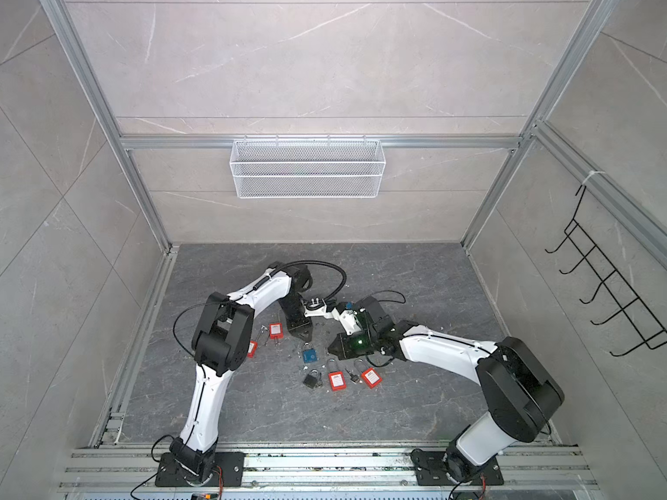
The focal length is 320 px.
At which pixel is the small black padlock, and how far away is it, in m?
(311, 379), 0.892 m
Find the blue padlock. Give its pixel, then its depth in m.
(310, 355), 0.930 m
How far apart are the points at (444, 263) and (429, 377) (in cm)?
46.7
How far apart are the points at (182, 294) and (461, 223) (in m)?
1.064
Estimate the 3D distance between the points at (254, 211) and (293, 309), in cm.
47.9
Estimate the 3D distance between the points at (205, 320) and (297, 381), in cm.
40.9
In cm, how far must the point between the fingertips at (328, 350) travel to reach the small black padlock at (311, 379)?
9.8
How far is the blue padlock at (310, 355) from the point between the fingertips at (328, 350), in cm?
7.1
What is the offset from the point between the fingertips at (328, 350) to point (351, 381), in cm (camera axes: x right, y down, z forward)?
6.6, 9.0, 0.3
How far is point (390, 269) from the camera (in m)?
1.157
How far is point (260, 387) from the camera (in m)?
0.884
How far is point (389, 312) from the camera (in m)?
1.039
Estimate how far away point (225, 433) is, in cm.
80.5
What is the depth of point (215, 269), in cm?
115.5
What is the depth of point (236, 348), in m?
0.569
